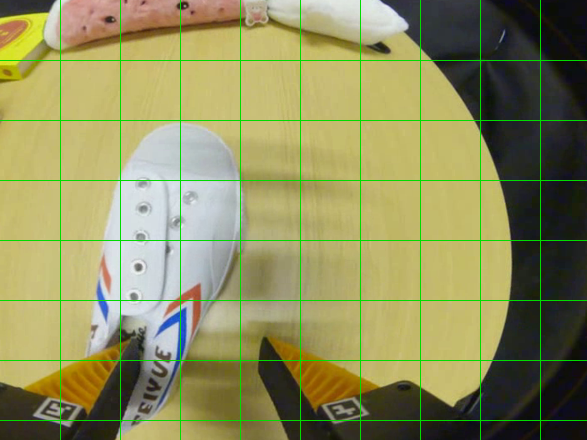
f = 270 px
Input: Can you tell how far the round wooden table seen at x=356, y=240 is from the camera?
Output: Approximately 19.6 centimeters
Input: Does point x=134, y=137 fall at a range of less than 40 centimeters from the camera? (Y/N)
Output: Y
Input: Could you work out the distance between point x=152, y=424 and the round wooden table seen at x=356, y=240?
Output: Approximately 22.1 centimeters
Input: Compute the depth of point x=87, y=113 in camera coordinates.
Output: Approximately 17.6 centimeters
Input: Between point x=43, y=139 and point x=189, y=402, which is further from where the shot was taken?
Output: Point x=43, y=139
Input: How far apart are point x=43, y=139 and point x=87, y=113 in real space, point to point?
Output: Approximately 5.2 centimeters
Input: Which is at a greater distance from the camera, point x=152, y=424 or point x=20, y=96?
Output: Point x=20, y=96
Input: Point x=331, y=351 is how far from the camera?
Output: Approximately 16.9 centimeters
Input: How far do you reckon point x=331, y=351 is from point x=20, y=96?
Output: Approximately 45.3 centimeters
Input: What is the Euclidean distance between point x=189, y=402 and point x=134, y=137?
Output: Approximately 23.7 centimeters
